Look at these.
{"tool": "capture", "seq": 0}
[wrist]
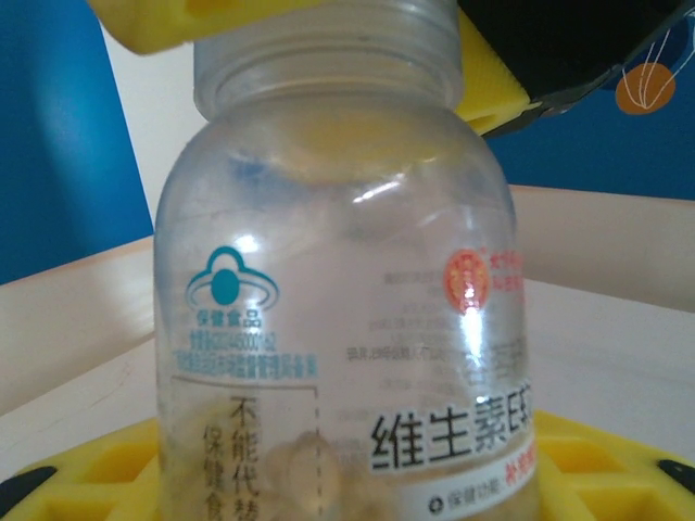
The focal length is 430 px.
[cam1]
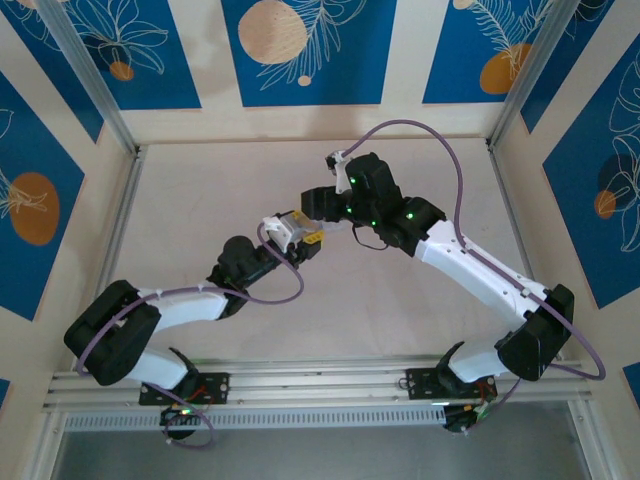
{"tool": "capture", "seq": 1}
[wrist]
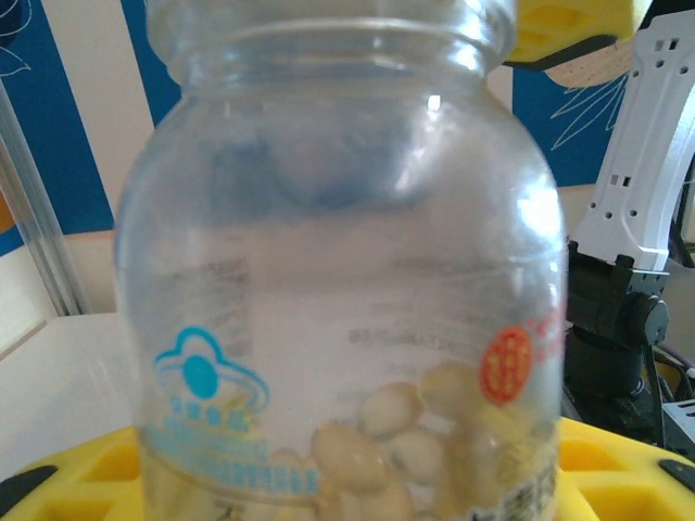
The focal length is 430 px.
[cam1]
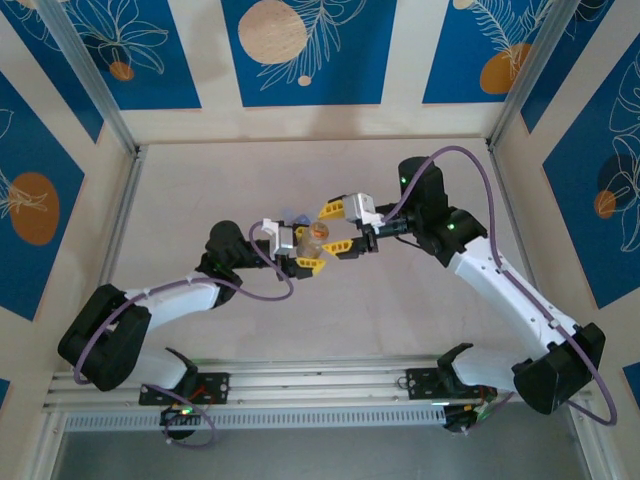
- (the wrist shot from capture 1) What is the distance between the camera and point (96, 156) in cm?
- 68.0 centimeters
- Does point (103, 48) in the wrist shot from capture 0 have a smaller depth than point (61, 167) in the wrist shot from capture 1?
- yes
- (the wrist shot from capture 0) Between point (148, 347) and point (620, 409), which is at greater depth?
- point (148, 347)
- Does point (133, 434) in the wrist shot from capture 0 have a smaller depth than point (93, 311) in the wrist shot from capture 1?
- yes
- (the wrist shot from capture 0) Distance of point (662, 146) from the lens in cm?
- 53.3 centimeters
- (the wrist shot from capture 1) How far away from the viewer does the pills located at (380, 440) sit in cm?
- 4.9 centimeters
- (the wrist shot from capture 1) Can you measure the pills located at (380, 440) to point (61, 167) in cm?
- 81.2 centimeters
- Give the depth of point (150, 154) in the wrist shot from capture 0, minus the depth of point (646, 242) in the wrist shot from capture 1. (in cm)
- 19.9 centimeters
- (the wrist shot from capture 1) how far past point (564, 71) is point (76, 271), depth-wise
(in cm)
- 16.5 centimeters
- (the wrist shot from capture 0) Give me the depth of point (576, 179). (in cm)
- 60.4 centimeters
